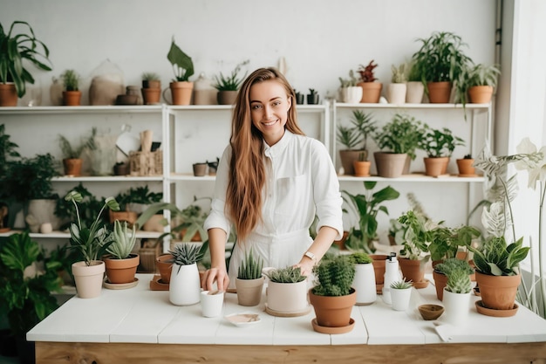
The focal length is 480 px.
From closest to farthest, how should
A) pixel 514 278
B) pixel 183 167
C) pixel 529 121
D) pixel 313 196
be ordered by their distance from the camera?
pixel 514 278 → pixel 313 196 → pixel 529 121 → pixel 183 167

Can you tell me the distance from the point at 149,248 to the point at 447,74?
8.64 feet

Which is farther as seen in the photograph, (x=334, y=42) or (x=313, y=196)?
(x=334, y=42)

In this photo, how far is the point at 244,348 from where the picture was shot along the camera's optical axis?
1.39 meters

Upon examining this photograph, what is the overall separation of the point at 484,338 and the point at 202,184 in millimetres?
2960

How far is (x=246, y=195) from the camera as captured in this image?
201 centimetres

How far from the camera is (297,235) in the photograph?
2.15 m

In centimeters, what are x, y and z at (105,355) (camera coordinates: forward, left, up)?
(143, 49, -51)

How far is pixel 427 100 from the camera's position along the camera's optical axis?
390 cm

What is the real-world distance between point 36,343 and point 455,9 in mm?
3681

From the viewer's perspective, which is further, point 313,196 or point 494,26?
point 494,26

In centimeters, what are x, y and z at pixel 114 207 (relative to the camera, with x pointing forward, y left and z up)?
(201, 66, -11)

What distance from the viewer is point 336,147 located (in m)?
3.95

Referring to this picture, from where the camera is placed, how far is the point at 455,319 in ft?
4.82

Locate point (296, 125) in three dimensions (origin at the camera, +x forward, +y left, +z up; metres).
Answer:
(2.14, -0.11, 0.25)

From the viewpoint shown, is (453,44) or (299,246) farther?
(453,44)

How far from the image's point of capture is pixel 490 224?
6.11 ft

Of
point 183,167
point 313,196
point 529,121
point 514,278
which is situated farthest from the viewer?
point 183,167

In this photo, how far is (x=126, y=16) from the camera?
3.95 metres

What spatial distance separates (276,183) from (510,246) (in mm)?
942

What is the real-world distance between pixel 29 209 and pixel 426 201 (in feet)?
10.5

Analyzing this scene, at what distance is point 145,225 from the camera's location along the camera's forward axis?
380 cm

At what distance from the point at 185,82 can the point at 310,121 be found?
1048 mm
